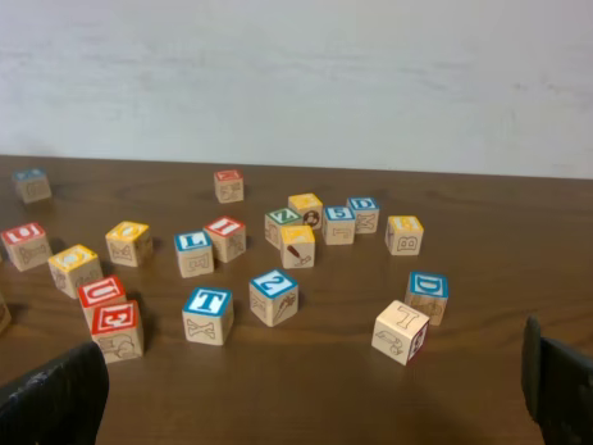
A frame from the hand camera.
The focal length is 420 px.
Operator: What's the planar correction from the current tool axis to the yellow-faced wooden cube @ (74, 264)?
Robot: left by 0.199 metres, then down by 0.099 metres
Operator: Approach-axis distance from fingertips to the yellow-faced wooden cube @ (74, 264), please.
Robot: ~0.228 metres
